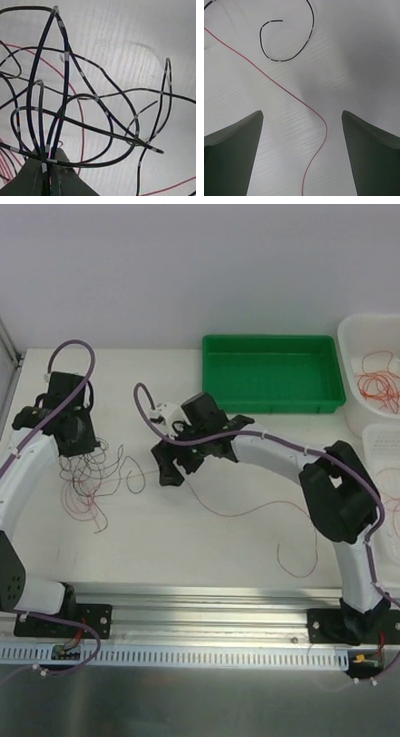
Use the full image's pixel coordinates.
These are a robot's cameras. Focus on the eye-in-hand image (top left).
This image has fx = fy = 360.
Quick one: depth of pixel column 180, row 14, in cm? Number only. 28.4
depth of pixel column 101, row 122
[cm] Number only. 29.5
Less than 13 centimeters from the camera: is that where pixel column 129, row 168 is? no
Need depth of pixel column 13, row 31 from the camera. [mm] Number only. 266
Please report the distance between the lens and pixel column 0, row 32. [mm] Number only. 265
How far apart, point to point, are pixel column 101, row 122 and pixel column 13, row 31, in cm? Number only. 10.1
